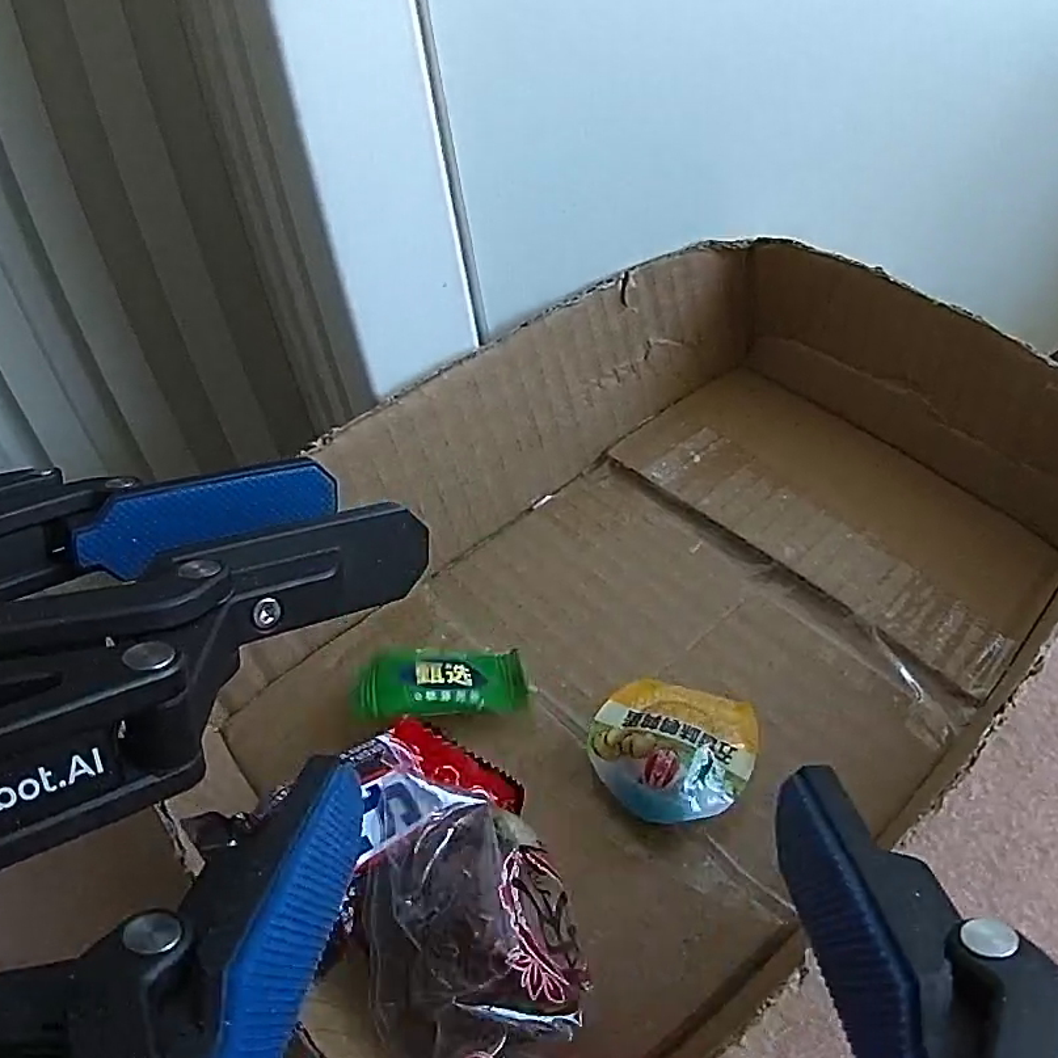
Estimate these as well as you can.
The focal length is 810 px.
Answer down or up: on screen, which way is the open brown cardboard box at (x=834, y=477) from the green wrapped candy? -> up
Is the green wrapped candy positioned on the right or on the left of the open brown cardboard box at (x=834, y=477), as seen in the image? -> left
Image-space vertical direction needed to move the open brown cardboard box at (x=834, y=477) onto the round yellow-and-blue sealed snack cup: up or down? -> down
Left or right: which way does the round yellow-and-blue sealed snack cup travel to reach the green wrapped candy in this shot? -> left
